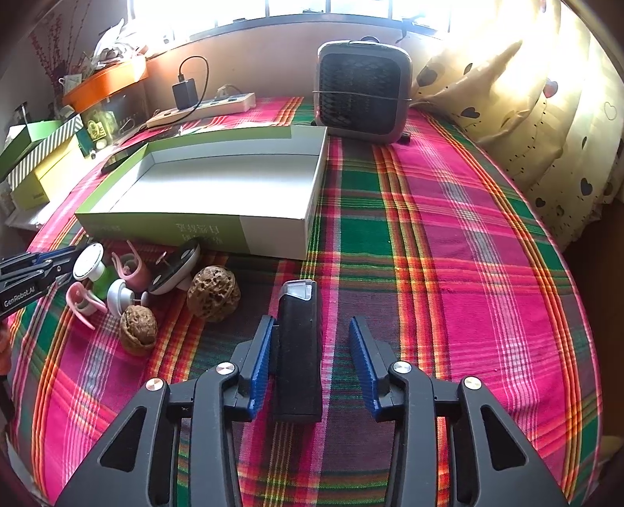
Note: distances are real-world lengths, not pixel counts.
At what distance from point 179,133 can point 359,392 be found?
1.402ft

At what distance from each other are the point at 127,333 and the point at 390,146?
0.319 meters

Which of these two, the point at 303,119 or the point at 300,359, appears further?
the point at 303,119

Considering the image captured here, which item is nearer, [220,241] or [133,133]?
[220,241]

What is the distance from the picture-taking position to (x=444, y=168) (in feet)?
0.805

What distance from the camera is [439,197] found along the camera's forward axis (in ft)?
0.676

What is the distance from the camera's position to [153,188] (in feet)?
0.736

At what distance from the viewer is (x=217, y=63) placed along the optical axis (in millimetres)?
435

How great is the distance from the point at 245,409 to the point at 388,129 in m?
0.291

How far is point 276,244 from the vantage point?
0.478 feet

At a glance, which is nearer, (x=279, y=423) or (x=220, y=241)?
(x=279, y=423)

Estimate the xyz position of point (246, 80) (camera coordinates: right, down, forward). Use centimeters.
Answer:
(-15.9, -43.0, 47.1)

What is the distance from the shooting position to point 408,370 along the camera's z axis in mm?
73

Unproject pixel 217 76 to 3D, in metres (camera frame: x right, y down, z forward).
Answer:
(-0.239, -0.457, 0.463)

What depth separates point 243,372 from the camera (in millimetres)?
74

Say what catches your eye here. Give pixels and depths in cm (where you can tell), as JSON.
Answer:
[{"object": "box", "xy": [163, 230], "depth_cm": 15.0}, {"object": "small heater", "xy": [362, 92], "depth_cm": 22.7}, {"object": "curtain", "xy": [527, 115]}]

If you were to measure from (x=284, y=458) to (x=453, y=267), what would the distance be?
159 mm

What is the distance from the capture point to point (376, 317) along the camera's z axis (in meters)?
0.130
